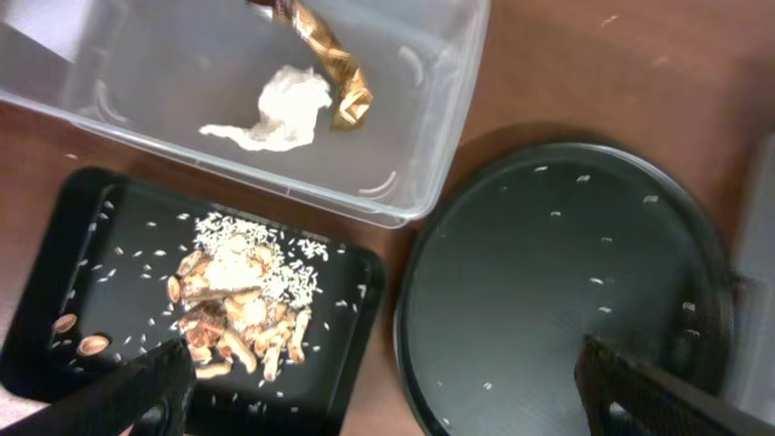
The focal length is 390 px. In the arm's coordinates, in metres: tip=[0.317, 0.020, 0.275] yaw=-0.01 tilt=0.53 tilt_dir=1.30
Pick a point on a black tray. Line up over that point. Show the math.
Black tray: pixel (50, 327)
Spot straight below the gripper: (344, 269)
Gap right in the picture: about -0.252 m
Gap up in the picture: about -0.049 m
Picture right, in the arm's axes = (cos(yaw), sin(yaw)) = (cos(-0.01), sin(-0.01)) = (1.000, -0.010)
Picture up, in the arm's axes = (-sin(yaw), cos(yaw)) = (0.010, 1.000)
Move = gap right * picture right + gap up * picture up = -0.252 * (1.000, -0.010) + (-0.049) * (0.010, 1.000) = (-0.252, -0.046) m
Goal = tip + move = (0.317, 0.020) + (-0.252, -0.046) = (0.065, -0.026) m
Distance to move = sqrt((-0.252)^2 + (-0.046)^2) = 0.256 m
Lined up before the move (within 0.02 m)? 0.256 >= 0.02, so no
